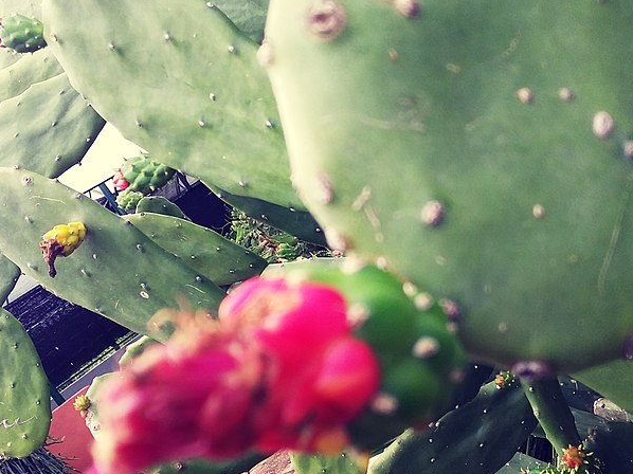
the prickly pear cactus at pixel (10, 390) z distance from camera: 1599 mm
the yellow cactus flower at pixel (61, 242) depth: 1231 mm
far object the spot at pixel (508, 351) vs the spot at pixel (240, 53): the spot at pixel (240, 53)
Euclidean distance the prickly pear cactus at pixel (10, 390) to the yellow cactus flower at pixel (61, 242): 444 mm
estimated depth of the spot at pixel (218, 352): 626 mm
